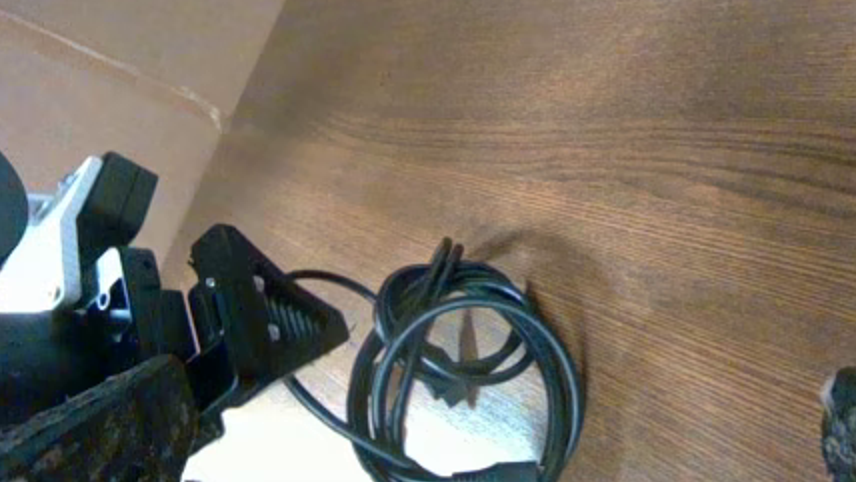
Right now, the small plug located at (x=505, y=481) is 21.8cm from the gripper tips.
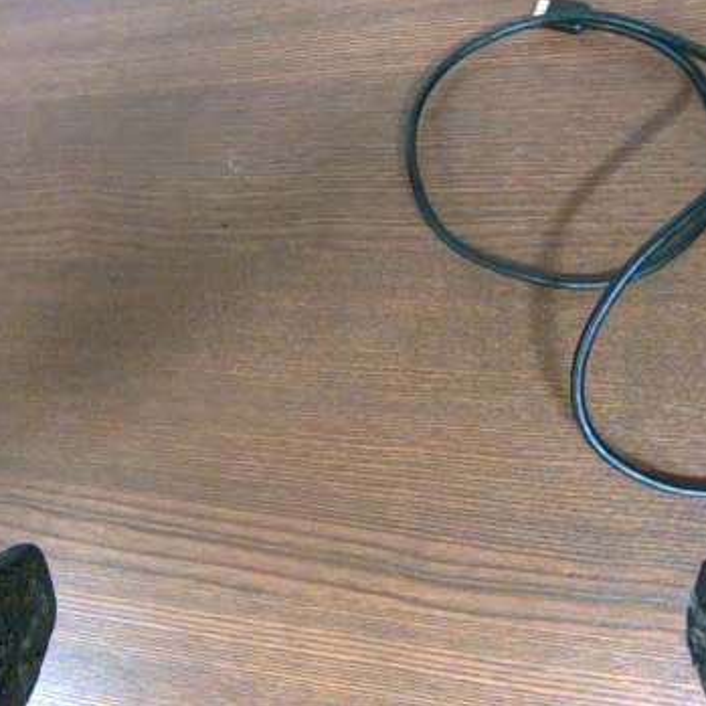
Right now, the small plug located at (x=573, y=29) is 33.1cm from the gripper tips.
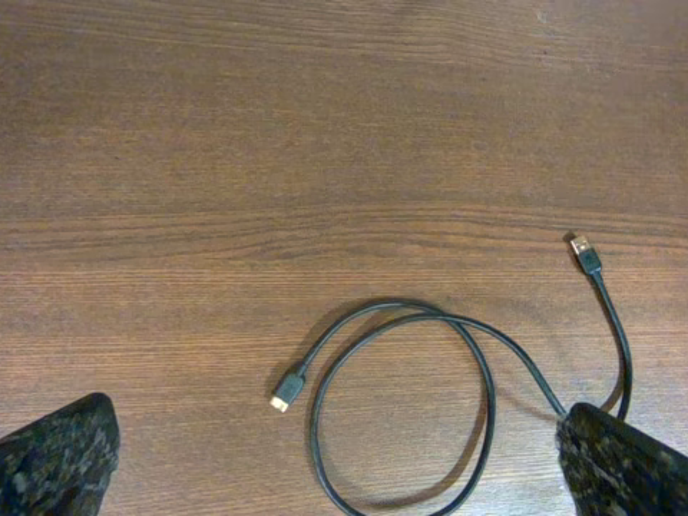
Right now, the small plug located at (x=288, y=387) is 22.9cm from the gripper tips.
